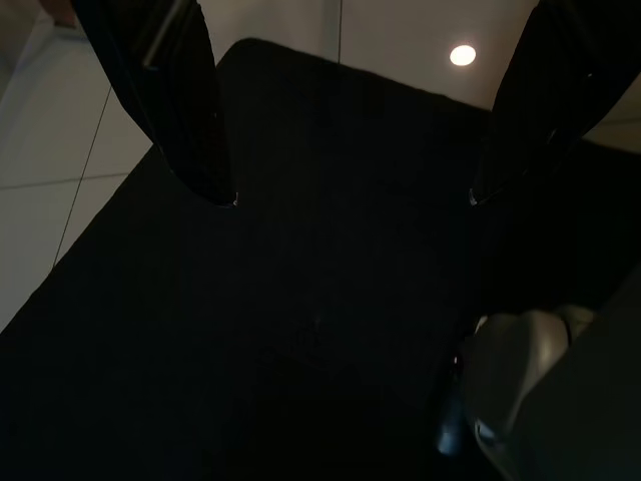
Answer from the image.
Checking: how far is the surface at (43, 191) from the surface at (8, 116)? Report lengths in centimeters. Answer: Approximately 29.7 cm.
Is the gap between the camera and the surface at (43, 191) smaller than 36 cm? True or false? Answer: False.
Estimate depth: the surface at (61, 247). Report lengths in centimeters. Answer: Close to 74.4 cm.
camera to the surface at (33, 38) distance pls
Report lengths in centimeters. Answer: I'd estimate 109.0 cm.
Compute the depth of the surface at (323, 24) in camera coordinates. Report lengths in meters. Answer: Around 0.859 m.
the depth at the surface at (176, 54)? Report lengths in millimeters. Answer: Looks like 69 mm.
